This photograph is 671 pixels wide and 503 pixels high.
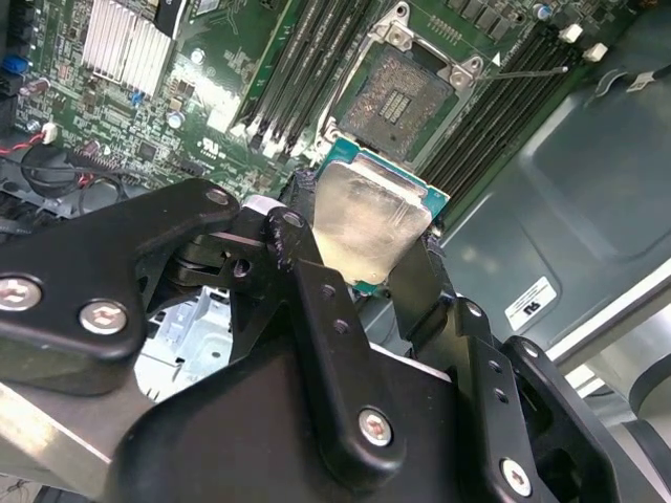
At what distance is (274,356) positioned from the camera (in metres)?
0.074

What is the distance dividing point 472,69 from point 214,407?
10.10 inches

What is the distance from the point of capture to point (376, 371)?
73 mm

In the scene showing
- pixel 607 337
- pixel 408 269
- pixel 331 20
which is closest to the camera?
pixel 408 269

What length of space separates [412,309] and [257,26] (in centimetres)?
19.9

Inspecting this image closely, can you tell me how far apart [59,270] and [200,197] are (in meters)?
0.042

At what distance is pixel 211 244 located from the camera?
100 mm

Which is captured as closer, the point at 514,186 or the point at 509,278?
the point at 509,278

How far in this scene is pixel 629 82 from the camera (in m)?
0.225

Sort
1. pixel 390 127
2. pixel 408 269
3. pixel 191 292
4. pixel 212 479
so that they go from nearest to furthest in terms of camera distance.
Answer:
pixel 212 479, pixel 191 292, pixel 408 269, pixel 390 127

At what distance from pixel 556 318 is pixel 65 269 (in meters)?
0.203

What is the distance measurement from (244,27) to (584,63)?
20.0 cm

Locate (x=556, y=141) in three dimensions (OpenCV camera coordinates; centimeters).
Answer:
(14.1, -6.8, 26.1)

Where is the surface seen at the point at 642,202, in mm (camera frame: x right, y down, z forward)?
(140, -21, 187)

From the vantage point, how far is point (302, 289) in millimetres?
84

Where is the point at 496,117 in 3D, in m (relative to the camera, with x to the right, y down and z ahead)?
(0.106, -0.086, 0.270)

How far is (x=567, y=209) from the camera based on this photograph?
226 mm

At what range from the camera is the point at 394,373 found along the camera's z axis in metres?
0.085

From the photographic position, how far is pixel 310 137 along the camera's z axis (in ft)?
0.923

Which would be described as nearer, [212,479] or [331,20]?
[212,479]

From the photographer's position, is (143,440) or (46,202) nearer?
(143,440)

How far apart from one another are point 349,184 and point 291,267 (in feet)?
0.179

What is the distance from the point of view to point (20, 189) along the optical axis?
0.946ft
